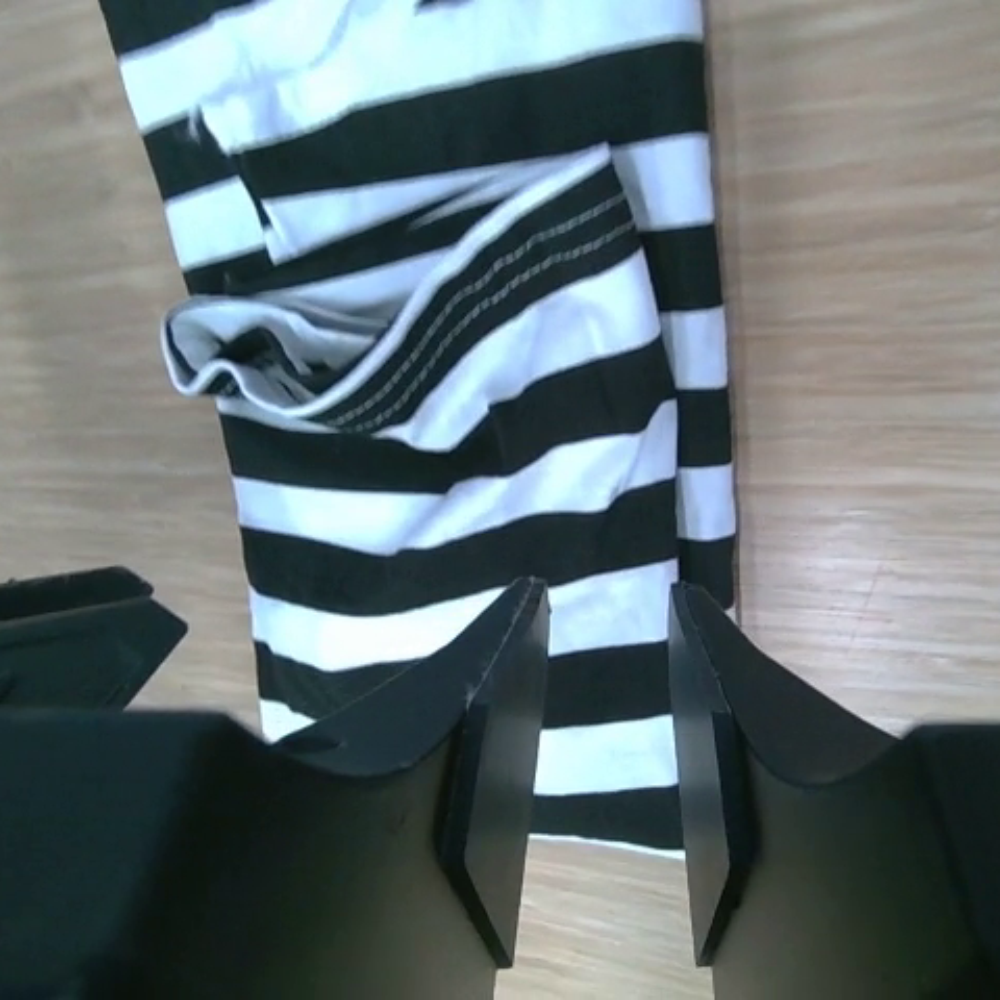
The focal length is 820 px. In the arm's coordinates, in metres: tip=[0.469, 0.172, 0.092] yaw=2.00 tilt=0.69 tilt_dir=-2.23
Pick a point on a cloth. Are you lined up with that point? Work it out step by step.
Cloth: at (471, 438)
Where the gripper would land, going straight down: (693, 509)
Offset right in the picture ≈ -0.056 m
Offset up in the picture ≈ 0.016 m
Picture right, in the arm's axes = (cos(yaw), sin(yaw)) = (cos(2.00), sin(2.00)) = (-0.416, 0.909)
Picture up, in the arm's axes = (-sin(yaw), cos(yaw)) = (-0.909, -0.416)
Move = offset right × picture right + offset up × picture up = -0.056 × (-0.416, 0.909) + 0.016 × (-0.909, -0.416) = (0.009, -0.058) m
Goal = tip + move = (0.469, 0.172) + (0.009, -0.058) = (0.478, 0.114) m
Length of the move = √(0.009² + (-0.058)²) = 0.059 m
Lined up (within 0.02 m)? 0.059 ≥ 0.02, so no
